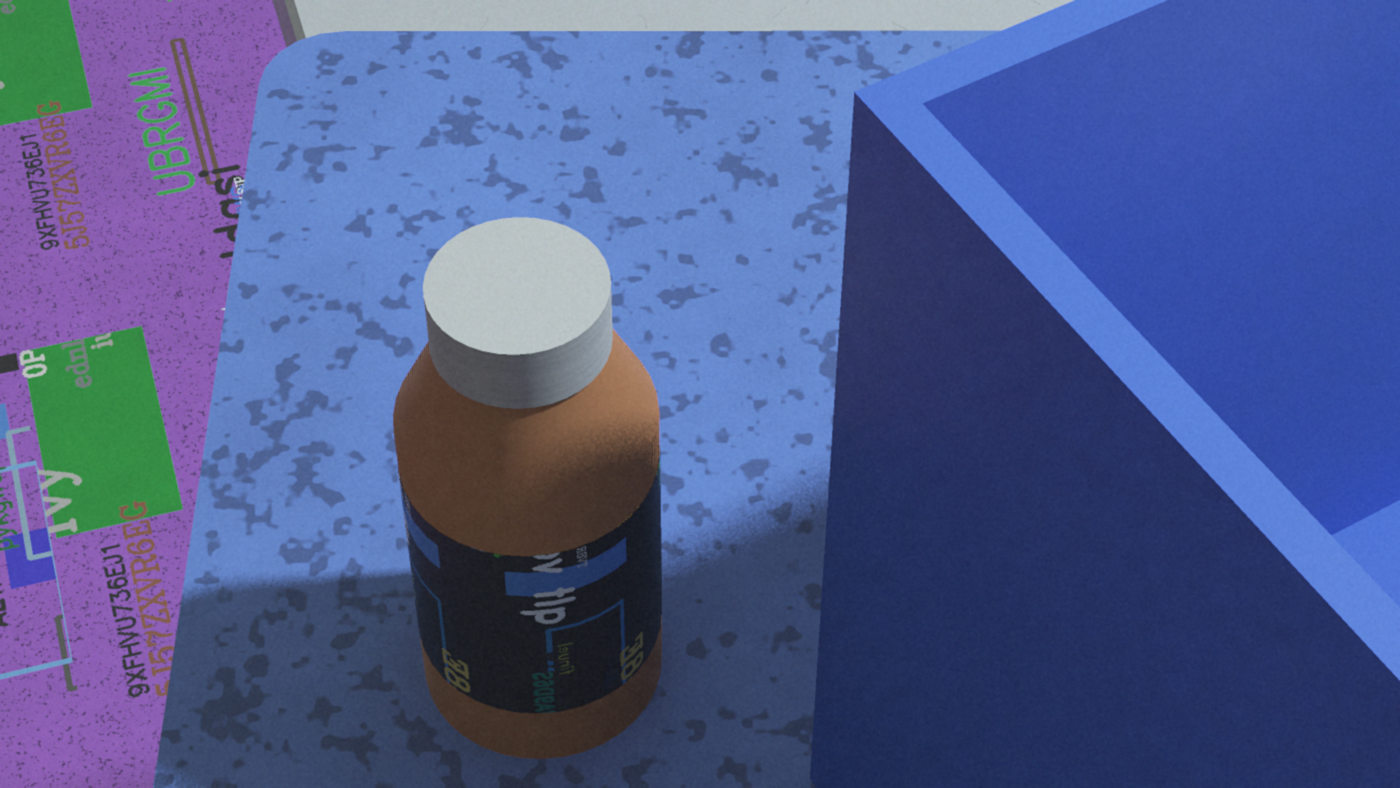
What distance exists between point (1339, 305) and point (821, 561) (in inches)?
4.58

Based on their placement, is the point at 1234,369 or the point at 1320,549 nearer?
the point at 1320,549

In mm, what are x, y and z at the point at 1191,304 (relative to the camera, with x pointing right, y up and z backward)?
(79, 14, -429)

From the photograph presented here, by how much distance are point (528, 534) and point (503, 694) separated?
1.88 inches

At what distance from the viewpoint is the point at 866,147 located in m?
0.360

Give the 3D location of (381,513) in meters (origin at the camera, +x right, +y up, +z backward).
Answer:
(-0.063, -0.024, -0.525)

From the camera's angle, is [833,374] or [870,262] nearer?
[870,262]

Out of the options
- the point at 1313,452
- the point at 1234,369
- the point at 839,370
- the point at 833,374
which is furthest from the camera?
the point at 833,374

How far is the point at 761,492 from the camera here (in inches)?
20.83

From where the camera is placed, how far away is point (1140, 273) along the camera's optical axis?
0.414m

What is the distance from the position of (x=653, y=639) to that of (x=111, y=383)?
1171 millimetres

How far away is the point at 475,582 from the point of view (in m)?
0.450

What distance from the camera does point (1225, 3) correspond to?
0.377 metres

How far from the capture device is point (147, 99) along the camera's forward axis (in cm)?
176.5

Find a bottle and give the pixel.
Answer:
[531,495]

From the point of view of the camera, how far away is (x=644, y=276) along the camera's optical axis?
56.8cm

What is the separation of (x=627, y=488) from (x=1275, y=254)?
11.3 cm

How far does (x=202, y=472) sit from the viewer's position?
0.532 meters
